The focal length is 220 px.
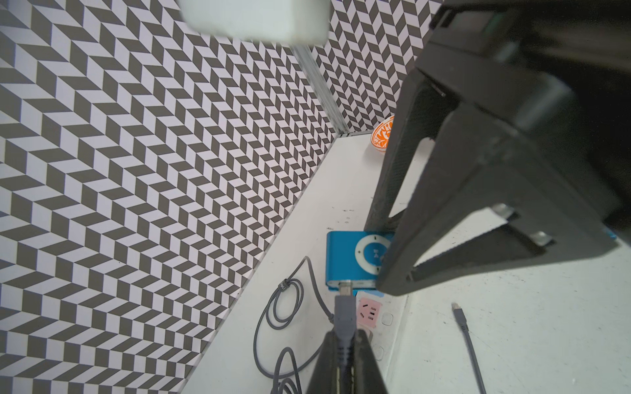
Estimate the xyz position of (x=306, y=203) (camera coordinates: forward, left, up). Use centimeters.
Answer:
(59.1, 7.4, 1.9)

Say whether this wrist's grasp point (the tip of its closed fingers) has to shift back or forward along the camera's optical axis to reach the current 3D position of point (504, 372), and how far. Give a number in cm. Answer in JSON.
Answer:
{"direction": "forward", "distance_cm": 15.2}

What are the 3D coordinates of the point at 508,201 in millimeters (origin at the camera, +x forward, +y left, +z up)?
(63, -49, 3)

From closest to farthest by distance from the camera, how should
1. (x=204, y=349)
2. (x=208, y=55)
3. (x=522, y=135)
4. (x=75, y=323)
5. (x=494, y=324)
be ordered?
(x=522, y=135)
(x=494, y=324)
(x=75, y=323)
(x=208, y=55)
(x=204, y=349)

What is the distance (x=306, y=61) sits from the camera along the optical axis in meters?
0.58

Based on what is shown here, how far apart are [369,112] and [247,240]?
1.573 ft

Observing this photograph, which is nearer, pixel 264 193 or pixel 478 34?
pixel 478 34

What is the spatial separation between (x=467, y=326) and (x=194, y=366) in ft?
1.80

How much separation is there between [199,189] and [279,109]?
10.67 inches

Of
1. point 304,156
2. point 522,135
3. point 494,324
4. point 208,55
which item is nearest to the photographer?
point 522,135

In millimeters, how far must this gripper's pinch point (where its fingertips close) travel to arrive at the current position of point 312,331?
324

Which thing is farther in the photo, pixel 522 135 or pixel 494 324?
pixel 494 324

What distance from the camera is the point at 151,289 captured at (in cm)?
41.3

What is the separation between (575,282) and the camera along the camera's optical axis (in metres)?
0.26

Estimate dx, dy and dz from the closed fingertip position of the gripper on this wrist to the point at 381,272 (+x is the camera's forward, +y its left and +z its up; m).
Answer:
(0.016, -0.023, 0.022)

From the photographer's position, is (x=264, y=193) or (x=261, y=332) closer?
(x=261, y=332)

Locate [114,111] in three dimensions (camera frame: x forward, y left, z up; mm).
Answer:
(350, 350, 149)

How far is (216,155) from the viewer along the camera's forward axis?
469mm

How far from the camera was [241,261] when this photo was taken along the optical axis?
53.9 centimetres

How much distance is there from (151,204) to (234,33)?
18.36 inches

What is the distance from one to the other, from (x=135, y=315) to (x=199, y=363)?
176 millimetres

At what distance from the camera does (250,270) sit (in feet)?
1.84

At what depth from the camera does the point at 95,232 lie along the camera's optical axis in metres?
0.35

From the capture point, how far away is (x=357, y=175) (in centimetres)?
55.5

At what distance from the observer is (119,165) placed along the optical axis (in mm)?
362

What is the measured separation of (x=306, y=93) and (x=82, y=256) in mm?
563

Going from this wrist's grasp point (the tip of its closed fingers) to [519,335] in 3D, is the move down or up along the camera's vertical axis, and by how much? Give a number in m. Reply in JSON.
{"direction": "down", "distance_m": 0.084}
